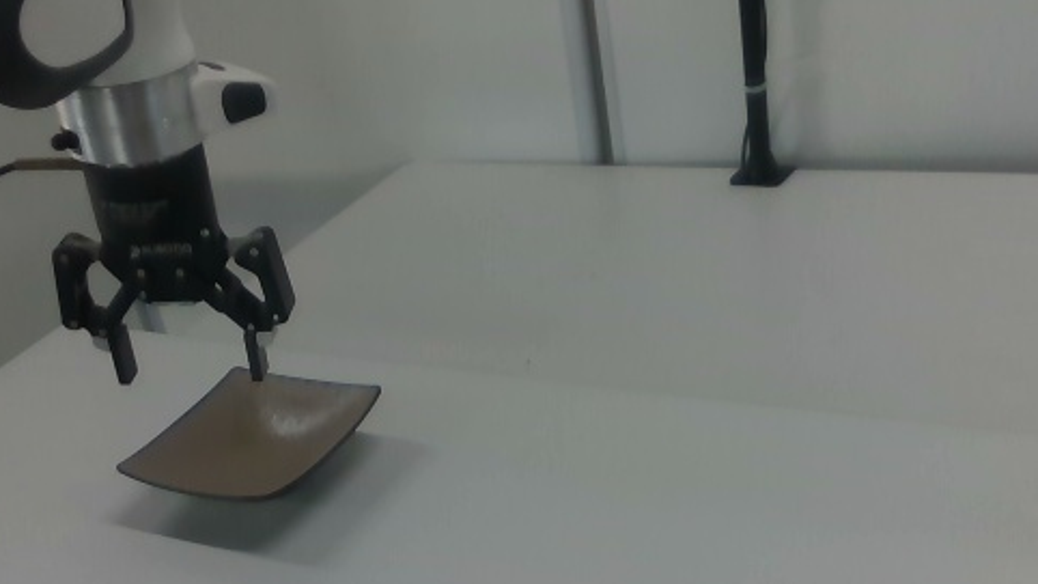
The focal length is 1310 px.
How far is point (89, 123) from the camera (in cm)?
76.4
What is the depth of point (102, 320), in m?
0.873
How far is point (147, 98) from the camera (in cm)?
75.9
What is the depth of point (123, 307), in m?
0.860
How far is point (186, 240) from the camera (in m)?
0.835
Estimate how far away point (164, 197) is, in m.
0.798
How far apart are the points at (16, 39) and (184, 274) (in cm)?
21.1
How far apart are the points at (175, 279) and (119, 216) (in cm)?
5.7
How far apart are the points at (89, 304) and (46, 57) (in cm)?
24.6
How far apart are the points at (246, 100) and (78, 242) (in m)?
0.151
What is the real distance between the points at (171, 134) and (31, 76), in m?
0.117
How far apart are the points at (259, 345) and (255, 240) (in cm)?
7.8
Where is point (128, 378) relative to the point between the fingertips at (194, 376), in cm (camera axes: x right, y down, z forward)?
-4.4, 0.2, -0.7
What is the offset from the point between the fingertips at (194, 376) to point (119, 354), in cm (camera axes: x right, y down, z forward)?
-4.7, -1.4, -1.7
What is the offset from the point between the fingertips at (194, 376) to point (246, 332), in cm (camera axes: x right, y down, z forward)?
4.2, -2.7, -3.1
